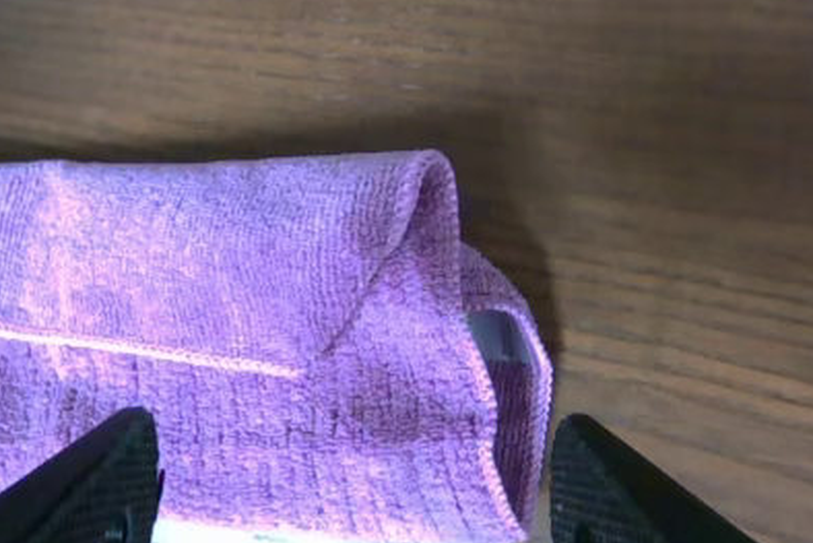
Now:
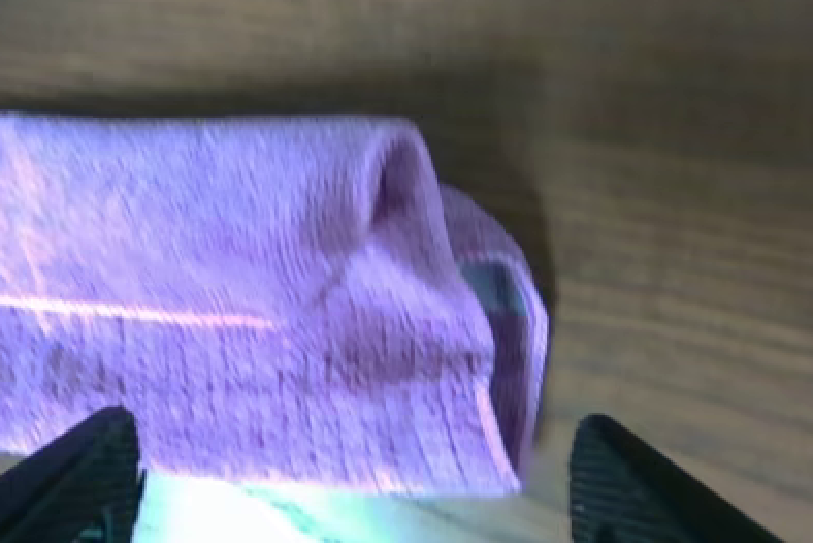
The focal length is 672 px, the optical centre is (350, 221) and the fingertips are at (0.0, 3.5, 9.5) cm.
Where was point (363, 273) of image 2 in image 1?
[371, 323]
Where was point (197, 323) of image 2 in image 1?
[211, 368]
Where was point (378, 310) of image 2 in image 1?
[384, 366]
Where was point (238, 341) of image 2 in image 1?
[249, 391]
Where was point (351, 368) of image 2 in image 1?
[357, 425]
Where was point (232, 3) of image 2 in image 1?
[246, 57]
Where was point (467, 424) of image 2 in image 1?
[471, 485]
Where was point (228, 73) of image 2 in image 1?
[241, 125]
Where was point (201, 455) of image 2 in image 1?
[211, 504]
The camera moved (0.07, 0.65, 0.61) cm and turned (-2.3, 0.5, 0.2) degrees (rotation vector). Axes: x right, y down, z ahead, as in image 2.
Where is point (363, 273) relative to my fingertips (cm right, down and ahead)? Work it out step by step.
In image 1: (371, 323)
Lens distortion: small
Without the rotation = (371, 323) rotated by (2.3, -0.5, -0.2) degrees = (365, 295)
Shift in y = 295 - 273 = 22 px
Pixels from centre = 295 - 221 = 74 px
Depth = (focal length * move down - pixels from centre * move ahead) / shift = (672 * 0.65 - 74 * 0.61) / 22 = (436.8 - 45.14) / 22 = 391.66 / 22 = 17.8 cm
Right of the camera = (x - centre x) * depth / focal length = (363 - 350) * 17.8 / 672 = 0.3 cm
Down from the camera = (y - centre y) * depth / focal length = (273 - 221) * 17.8 / 672 = 1.4 cm
From the fingertips = (right, down, depth) - fingertips = (0.3, 1.4, 17.8) - (0.0, 3.5, 9.5) = (0.3, -2.1, 8.3) cm
Would the fingertips close on that exact spot? no
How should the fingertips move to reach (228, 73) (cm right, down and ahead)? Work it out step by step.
In image 1: (241, 125)
Lens distortion: small
Without the rotation = (241, 125) rotated by (2.3, -0.5, -0.2) degrees = (234, 98)
Shift in y = 98 - 73 = 25 px
Pixels from centre = 98 - 221 = -123 px
Depth = (focal length * move down - pixels from centre * move ahead) / shift = (672 * 0.65 - (-123) * 0.61) / 25 = (436.8 - (-75.03)) / 25 = 511.83 / 25 = 20.5 cm
Right of the camera = (x - centre x) * depth / focal length = (228 - 350) * 20.5 / 672 = -3.7 cm
Down from the camera = (y - centre y) * depth / focal length = (73 - 221) * 20.5 / 672 = -4.5 cm
From the fingertips = (right, down, depth) - fingertips = (-3.7, -4.5, 20.5) - (0.0, 3.5, 9.5) = (-3.7, -8.0, 11.0) cm
Would the fingertips close on that exact spot? no
